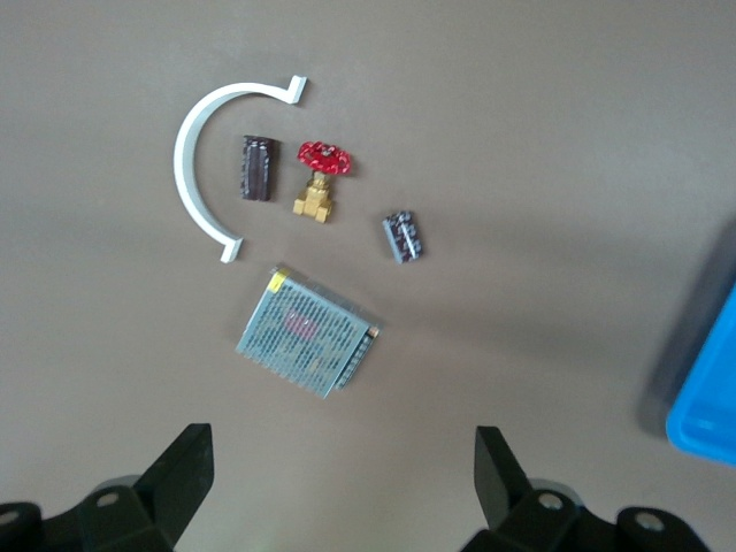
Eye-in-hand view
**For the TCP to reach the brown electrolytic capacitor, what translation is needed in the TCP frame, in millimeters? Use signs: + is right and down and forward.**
-99, -166, 282

